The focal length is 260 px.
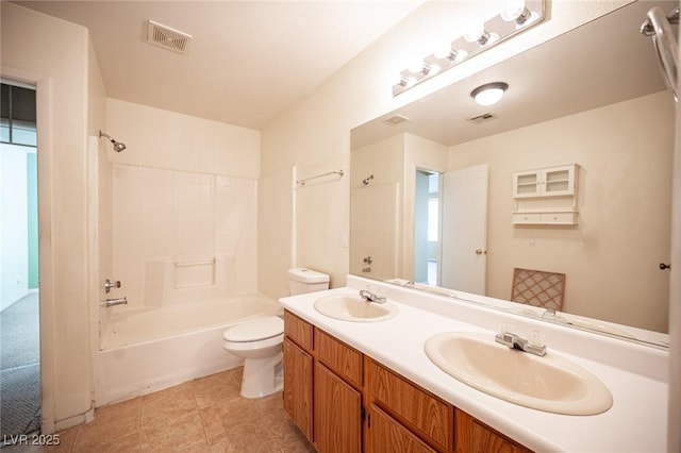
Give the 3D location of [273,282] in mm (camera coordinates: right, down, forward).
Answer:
(-754, 633, 2955)

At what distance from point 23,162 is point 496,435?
624 cm

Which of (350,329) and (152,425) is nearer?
(350,329)

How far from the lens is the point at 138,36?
1717mm

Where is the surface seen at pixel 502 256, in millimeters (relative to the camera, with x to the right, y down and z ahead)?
(723, 135, 1162)

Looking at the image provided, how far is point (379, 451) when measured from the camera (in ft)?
3.09

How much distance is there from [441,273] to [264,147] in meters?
2.67

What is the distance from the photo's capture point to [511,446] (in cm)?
60

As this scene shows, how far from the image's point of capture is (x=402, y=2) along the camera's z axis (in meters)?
1.44

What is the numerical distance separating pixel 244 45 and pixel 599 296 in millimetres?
2329

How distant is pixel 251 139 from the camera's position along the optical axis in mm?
3309

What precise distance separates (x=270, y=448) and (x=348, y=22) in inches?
99.5

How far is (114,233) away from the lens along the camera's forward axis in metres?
2.56

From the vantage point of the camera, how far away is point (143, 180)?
2689 mm

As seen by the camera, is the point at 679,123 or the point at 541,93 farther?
the point at 541,93

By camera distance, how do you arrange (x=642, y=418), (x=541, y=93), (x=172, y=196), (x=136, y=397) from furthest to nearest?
(x=172, y=196), (x=136, y=397), (x=541, y=93), (x=642, y=418)

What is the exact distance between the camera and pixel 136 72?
2102 millimetres

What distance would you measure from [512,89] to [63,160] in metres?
2.47

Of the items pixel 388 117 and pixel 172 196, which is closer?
pixel 388 117

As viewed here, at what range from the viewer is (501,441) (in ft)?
2.02

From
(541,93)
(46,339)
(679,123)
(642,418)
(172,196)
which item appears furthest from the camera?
(172,196)

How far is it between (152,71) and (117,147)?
0.68 meters

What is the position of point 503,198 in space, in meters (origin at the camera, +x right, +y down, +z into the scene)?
(0.72, -0.12, 1.15)
